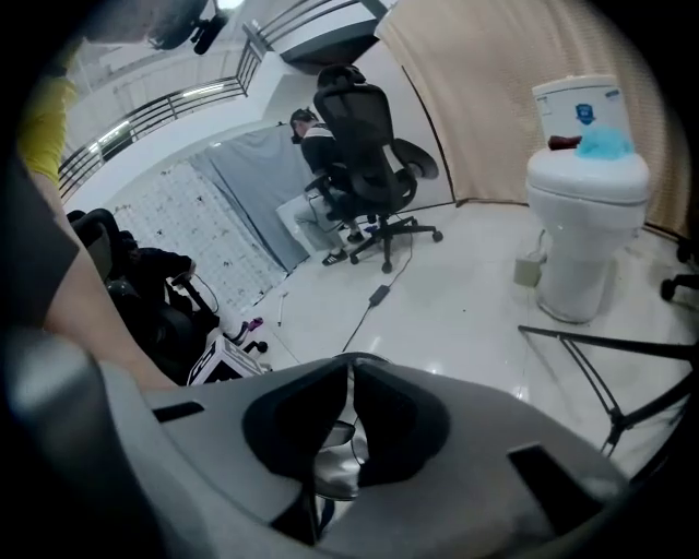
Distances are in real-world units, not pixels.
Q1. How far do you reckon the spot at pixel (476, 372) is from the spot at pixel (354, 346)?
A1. Approx. 0.44 m

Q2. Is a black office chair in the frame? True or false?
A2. True

